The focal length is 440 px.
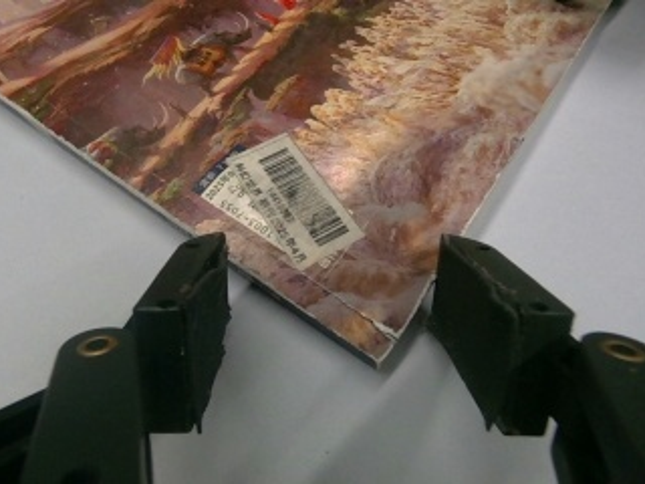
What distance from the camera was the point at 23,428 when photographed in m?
0.06

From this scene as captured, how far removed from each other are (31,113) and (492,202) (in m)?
0.14

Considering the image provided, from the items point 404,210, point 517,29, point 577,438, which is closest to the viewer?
point 577,438

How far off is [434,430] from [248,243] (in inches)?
2.43

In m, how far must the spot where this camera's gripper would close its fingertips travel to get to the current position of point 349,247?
0.009

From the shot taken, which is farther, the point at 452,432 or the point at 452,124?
the point at 452,124

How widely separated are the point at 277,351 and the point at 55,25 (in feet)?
0.46

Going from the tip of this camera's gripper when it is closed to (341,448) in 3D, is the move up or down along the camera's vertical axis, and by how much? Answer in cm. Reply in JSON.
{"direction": "down", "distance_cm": 3.7}

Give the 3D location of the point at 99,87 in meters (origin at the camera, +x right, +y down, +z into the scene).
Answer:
(-0.072, -0.050, 0.136)

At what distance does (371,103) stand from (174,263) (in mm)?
86

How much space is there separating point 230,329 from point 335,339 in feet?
0.08

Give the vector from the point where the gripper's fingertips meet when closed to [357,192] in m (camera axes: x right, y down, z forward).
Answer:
(0.008, -0.021, 0.008)

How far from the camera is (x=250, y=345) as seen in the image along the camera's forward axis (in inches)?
4.07

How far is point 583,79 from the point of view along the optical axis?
15.8 cm

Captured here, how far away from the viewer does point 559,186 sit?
13.3 cm

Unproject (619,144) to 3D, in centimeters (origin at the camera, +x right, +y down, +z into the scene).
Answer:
(9.3, -3.1, 14.4)

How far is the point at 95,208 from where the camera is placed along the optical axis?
0.392ft

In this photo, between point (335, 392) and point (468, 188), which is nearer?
point (335, 392)

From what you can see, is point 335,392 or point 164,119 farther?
point 164,119

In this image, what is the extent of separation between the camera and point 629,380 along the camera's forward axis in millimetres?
59

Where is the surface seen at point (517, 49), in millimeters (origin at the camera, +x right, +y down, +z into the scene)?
(67, -66, 155)

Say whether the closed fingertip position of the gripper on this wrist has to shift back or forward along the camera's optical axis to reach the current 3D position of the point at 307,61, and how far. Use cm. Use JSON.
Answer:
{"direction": "forward", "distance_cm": 3.2}

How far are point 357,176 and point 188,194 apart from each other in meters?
0.05

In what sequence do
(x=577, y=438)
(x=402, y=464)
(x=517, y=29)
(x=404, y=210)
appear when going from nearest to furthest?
1. (x=577, y=438)
2. (x=402, y=464)
3. (x=404, y=210)
4. (x=517, y=29)

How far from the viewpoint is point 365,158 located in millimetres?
127

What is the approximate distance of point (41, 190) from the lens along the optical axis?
12.1cm

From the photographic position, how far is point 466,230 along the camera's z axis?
12.3 centimetres
